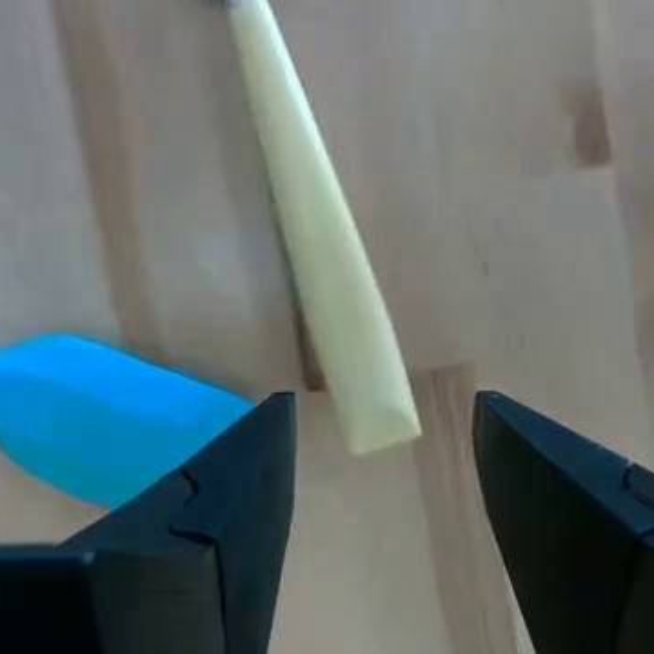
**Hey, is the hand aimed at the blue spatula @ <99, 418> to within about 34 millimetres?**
No

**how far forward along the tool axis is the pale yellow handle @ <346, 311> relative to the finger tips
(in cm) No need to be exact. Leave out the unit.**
4

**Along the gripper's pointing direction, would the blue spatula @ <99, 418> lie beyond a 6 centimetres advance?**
No

